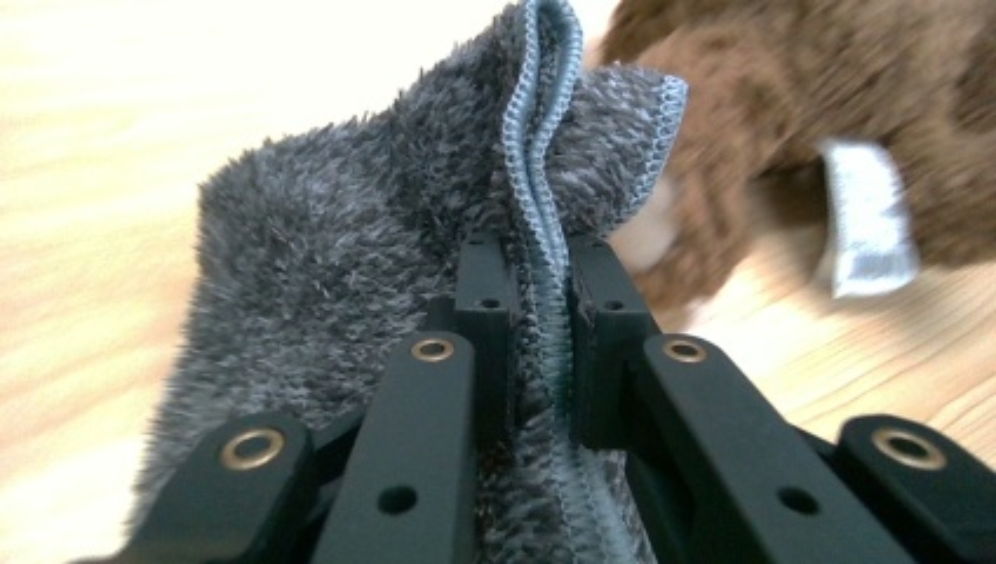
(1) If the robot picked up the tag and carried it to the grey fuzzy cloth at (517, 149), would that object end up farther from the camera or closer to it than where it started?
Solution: closer
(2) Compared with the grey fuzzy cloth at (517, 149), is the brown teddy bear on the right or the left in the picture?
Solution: right
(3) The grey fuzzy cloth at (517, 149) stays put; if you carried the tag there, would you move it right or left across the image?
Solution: left
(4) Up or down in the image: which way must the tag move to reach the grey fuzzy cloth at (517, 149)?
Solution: up
